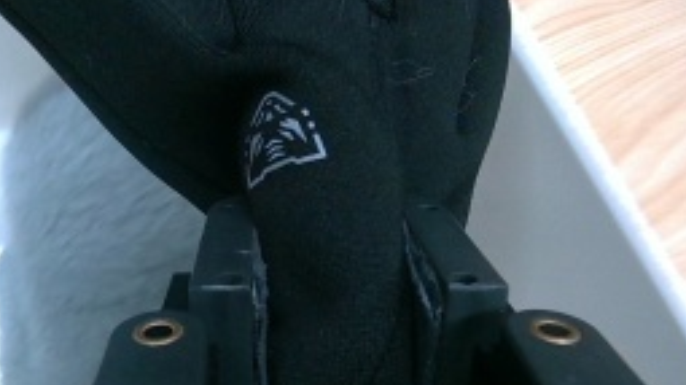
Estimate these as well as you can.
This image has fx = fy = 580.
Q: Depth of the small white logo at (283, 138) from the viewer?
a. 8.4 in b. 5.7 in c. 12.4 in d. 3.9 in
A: d. 3.9 in
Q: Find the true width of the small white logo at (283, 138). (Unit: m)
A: 0.012 m
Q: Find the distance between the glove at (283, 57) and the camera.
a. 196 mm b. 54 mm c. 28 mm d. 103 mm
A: d. 103 mm
